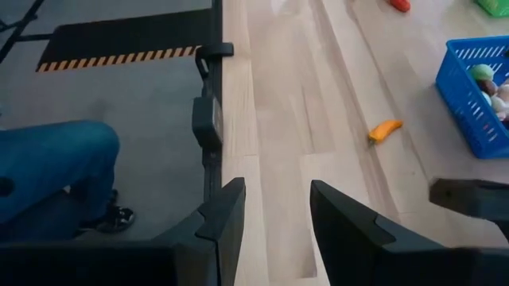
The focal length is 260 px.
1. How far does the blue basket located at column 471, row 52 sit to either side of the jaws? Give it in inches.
right: 10.4 inches
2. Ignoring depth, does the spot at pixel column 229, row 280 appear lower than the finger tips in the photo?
yes
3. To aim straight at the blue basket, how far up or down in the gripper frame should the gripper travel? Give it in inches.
up: 2.1 inches
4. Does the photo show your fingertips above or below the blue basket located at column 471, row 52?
below
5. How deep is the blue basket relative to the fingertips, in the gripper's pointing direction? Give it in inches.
9.9 inches
